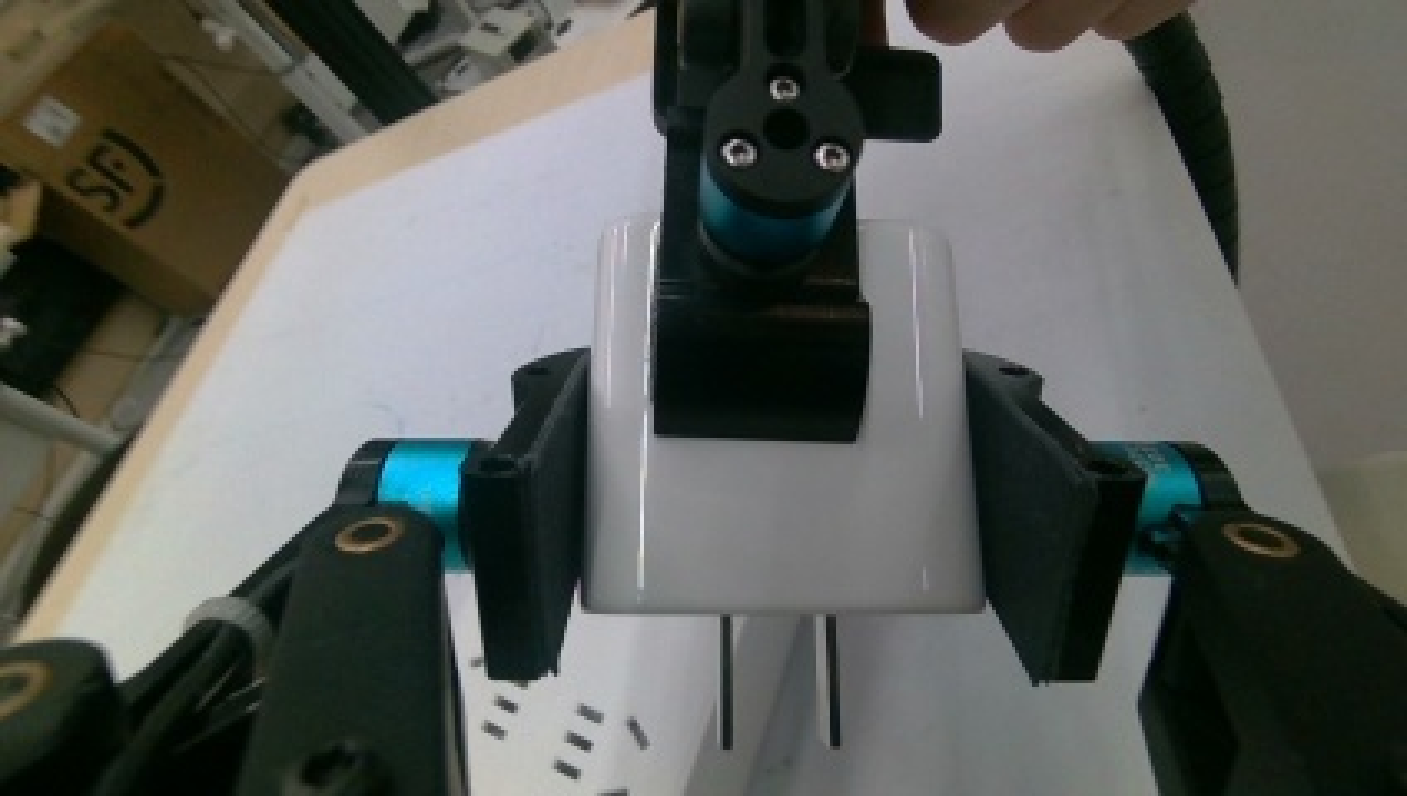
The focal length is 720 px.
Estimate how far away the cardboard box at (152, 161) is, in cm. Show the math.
Actual size ≈ 54.3 cm
Opposite edges: (74, 247), (202, 108)
Size in pixels = √((202 − 74)² + (247 − 108)²) = 189 px
Distance from the camera = focal length × actual size ÷ size in pixels = 720 × 54.3 ÷ 189 = 206.9 cm
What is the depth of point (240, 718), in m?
0.062
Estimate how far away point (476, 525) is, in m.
0.073
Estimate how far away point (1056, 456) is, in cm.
7.6
